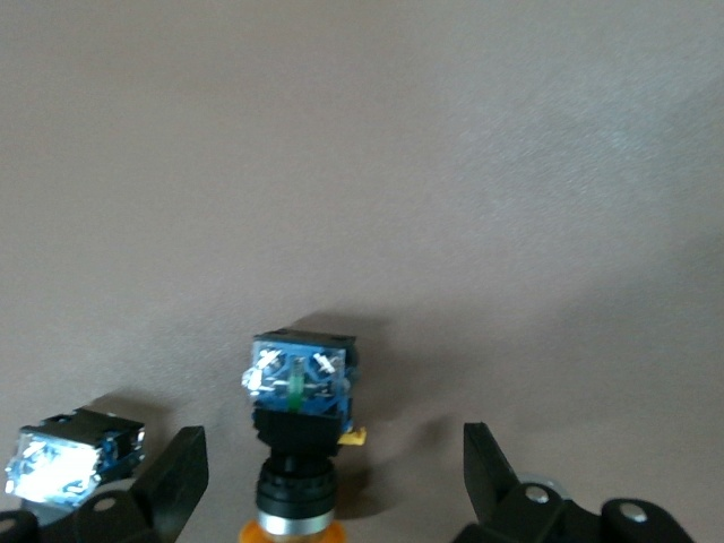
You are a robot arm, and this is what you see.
To be aimed dead at the button at <298, 413>, I should move in my camera view up.
From where the picture was taken, the button at <298, 413> is about 6 inches away.
To reach the button at <298, 413>, the hand has to go left.
